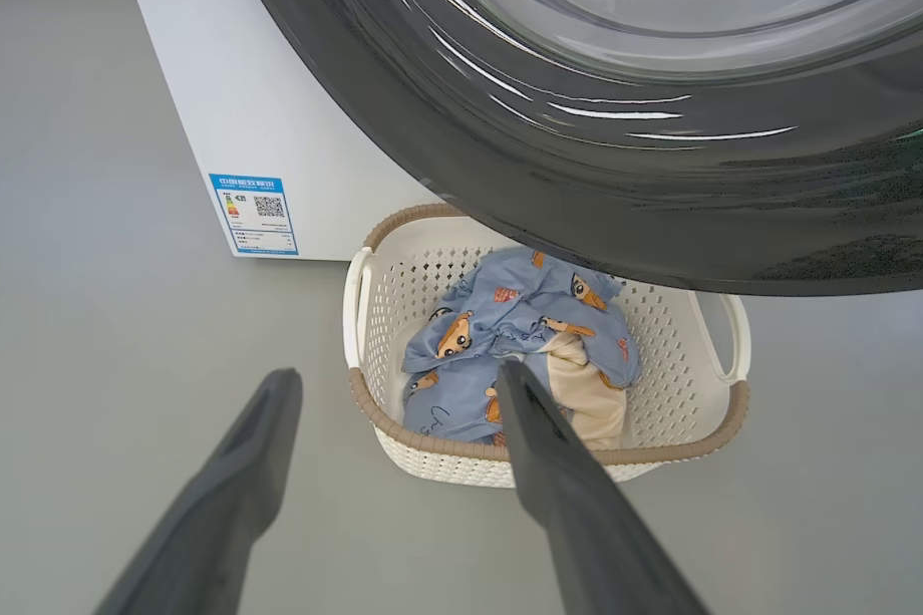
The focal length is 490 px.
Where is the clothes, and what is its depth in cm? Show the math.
Position in the image: (514, 333)
Endpoints: (412, 339), (639, 352)
Apparent size = √((639 - 412)² + (352 - 339)²) = 227 px
Actual size ≈ 19.4 cm
Distance = focal length · actual size / apparent size = 490 · 19.4 / 227 = 41.9 cm
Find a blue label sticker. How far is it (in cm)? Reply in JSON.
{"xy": [254, 215], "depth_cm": 45.9}
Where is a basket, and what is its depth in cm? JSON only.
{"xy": [454, 465], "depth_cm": 32.4}
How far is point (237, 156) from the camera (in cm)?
40.2
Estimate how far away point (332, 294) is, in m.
0.509
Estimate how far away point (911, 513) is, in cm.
40.8
